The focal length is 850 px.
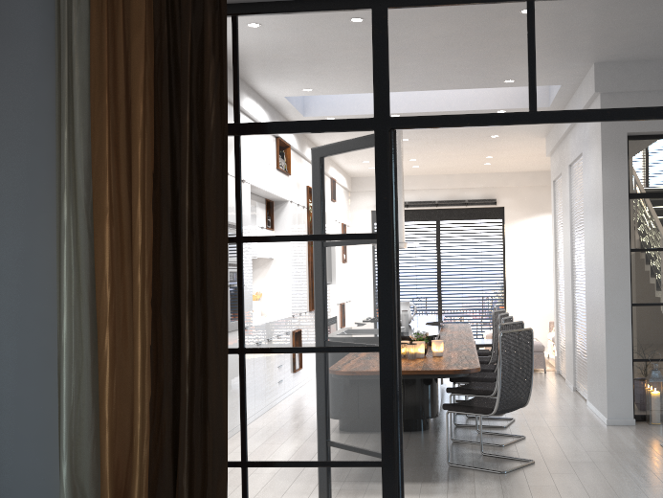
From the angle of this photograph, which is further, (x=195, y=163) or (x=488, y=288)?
(x=488, y=288)

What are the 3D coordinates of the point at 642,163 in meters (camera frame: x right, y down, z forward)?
(2.94, -0.81, 7.89)

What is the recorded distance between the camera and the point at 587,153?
337 inches

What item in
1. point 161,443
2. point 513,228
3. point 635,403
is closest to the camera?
point 161,443

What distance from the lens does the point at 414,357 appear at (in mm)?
6377

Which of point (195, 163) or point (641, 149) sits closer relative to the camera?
point (195, 163)

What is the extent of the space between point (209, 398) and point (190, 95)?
1.29 m

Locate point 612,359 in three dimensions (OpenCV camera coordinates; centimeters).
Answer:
(260, 102, 769)

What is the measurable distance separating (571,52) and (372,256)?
4.18 feet

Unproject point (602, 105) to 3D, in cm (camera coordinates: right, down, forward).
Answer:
(120, -64, 373)

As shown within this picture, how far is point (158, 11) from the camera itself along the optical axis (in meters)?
3.74

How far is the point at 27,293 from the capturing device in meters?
3.87

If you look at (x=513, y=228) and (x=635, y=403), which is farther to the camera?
(x=513, y=228)

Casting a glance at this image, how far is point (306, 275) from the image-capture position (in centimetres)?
390

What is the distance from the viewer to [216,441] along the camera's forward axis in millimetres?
3504

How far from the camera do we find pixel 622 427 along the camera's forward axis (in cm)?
754

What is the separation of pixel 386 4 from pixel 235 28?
2.32 feet

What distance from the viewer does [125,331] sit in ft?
12.2

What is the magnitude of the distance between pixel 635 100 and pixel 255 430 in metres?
2.27

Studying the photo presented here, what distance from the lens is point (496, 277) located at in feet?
53.4

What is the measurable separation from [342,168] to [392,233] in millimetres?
381

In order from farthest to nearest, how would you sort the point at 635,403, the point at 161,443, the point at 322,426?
1. the point at 635,403
2. the point at 322,426
3. the point at 161,443

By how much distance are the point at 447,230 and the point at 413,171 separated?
1450 millimetres
